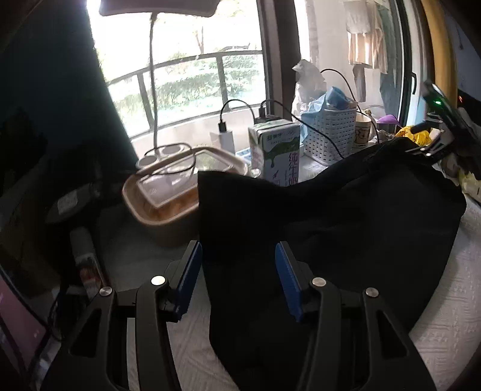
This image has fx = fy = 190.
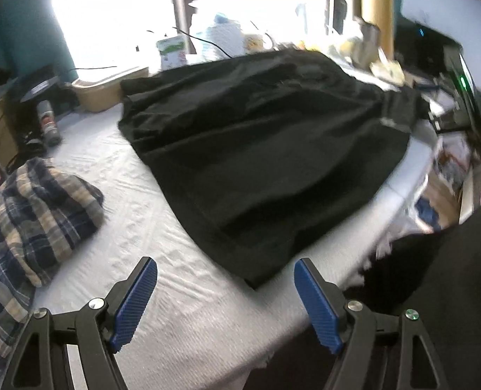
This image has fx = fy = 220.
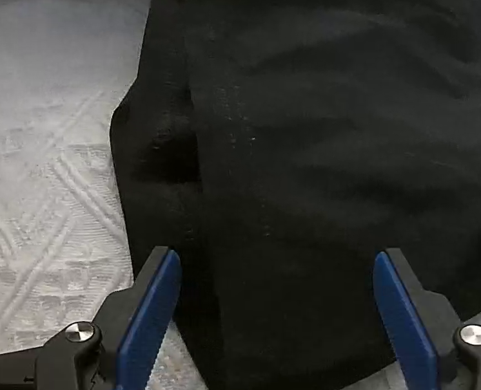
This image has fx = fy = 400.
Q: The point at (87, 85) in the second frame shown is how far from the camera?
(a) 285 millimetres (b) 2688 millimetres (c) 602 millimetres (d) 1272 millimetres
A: a
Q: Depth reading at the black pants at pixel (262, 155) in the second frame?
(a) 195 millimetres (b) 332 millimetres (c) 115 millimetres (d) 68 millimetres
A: a
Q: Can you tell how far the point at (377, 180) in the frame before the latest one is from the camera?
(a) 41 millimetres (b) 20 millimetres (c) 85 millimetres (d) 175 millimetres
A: d
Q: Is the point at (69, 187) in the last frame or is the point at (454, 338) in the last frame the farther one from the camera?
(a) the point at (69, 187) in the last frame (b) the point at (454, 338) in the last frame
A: a
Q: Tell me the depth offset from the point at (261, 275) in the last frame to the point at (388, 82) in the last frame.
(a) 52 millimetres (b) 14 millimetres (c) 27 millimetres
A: a
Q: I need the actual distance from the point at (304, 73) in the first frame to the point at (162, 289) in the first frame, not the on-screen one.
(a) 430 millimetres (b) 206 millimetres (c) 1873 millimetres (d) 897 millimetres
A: a
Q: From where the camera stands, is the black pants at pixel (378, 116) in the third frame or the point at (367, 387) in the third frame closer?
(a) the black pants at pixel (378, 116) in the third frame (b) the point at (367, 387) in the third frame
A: b
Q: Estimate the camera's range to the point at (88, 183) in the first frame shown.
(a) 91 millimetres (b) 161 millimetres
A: b
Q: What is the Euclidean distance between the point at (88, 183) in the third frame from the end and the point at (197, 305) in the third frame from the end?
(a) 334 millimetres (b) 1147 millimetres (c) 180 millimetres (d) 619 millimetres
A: c
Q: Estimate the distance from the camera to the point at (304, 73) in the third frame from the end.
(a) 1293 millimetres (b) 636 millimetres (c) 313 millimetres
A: c
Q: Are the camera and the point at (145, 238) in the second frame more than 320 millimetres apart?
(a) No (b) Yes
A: a
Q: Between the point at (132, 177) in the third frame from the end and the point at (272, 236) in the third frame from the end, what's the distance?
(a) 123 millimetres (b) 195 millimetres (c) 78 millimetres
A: b
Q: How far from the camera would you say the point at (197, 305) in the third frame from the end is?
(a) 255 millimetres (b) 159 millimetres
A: b
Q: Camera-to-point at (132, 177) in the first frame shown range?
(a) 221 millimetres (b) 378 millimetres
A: a
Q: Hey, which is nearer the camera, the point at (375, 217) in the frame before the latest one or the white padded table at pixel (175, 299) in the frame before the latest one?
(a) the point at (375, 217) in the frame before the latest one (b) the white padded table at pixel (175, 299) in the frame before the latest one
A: b
